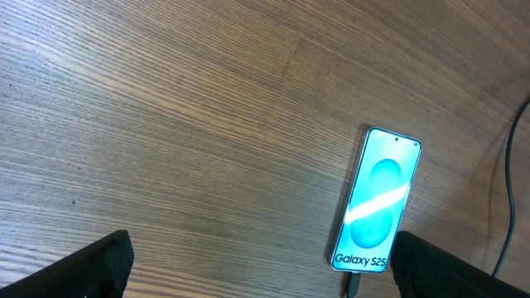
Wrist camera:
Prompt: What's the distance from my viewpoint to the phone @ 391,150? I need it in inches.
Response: about 10.5 inches

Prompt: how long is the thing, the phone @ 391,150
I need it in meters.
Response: about 0.145 meters

